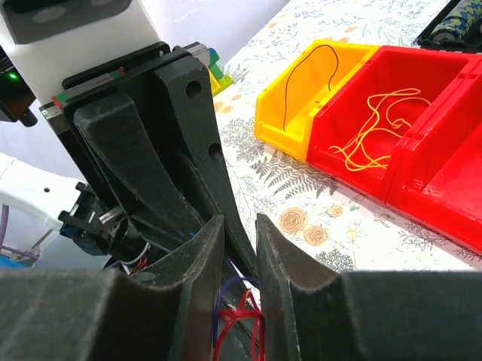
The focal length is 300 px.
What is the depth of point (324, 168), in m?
0.378
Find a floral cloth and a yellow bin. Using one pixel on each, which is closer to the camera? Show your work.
Floral cloth: at (350, 233), depth ≈ 34.6 cm
Yellow bin: at (288, 104), depth ≈ 48.5 cm
Depths: 34.6 < 48.5
Answer: floral cloth
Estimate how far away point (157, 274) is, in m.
0.074
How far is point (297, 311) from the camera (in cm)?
5.0
